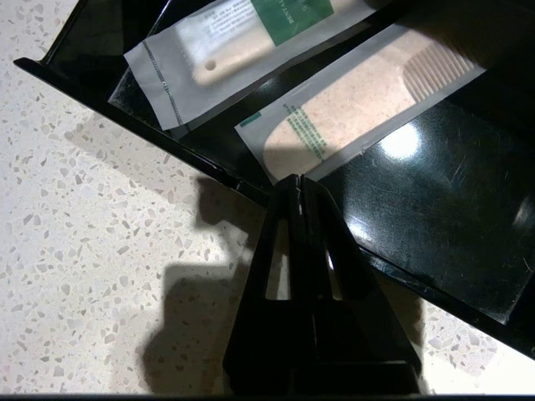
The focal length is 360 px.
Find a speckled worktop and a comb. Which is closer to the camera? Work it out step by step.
Speckled worktop: at (25, 223), depth: about 17.3 cm
Comb: at (360, 105), depth: about 14.2 cm
Compare the depths: 14.2 < 17.3
Closer: comb
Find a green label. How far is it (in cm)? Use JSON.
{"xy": [292, 16], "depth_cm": 14.4}
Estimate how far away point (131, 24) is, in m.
0.147
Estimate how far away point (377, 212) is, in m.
0.160
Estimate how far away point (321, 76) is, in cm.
14.3
